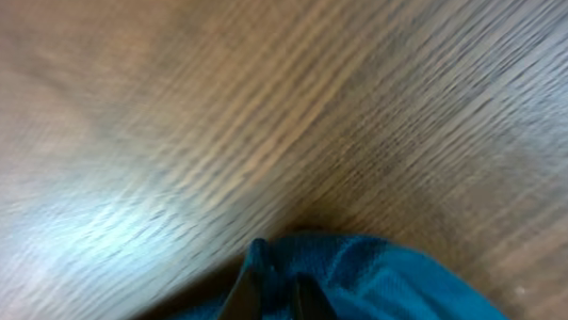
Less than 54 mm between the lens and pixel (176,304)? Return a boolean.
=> false
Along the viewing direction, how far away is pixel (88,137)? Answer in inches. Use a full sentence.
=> The camera sees pixel (88,137) at a depth of 4.5 in.
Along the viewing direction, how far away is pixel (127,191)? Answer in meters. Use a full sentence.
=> Pixel (127,191) sits 0.118 m from the camera.
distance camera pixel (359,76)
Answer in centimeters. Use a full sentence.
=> In camera coordinates, pixel (359,76) has a depth of 10.4 cm.
